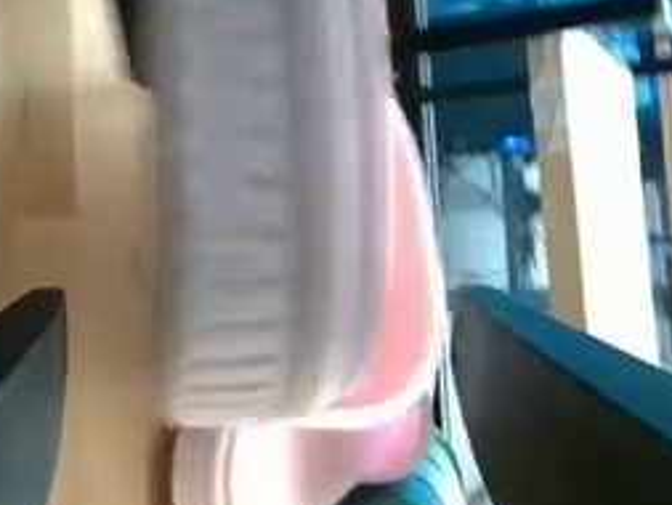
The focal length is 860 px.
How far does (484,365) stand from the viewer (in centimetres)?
10.0

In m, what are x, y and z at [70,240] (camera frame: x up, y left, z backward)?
(0.004, 0.092, -0.288)

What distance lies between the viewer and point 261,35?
11.3cm

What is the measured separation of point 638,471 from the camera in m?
0.07

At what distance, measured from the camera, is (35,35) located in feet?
0.90

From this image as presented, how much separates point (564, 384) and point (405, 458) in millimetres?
377

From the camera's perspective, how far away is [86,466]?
0.29 m

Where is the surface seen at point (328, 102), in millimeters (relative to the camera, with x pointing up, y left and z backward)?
(20, 1, -114)

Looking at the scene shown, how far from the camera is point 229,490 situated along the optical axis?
1.101ft

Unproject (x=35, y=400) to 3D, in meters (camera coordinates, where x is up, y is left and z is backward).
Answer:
(-0.015, 0.031, -0.087)

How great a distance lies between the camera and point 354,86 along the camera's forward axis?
0.12 m

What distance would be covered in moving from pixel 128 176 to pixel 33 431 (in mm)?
243

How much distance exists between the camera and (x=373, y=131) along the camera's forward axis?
0.385ft

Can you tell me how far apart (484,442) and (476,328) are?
13 mm

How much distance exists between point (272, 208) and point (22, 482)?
0.154 feet

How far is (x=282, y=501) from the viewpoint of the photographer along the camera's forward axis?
376 mm
